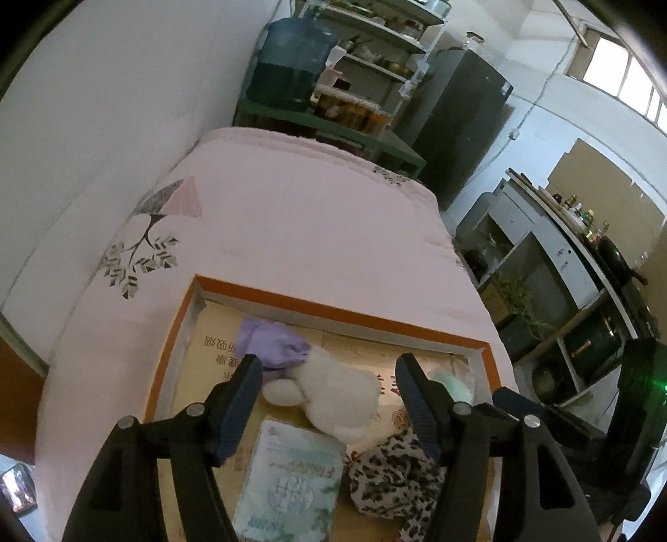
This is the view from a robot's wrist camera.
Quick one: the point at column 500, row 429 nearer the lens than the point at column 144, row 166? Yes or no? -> yes
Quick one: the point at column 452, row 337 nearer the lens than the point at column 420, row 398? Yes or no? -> no
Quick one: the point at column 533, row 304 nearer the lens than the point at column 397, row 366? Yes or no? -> no
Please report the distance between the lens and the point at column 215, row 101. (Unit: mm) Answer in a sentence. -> In camera coordinates, the point at column 215, row 101 has a depth of 437 mm.
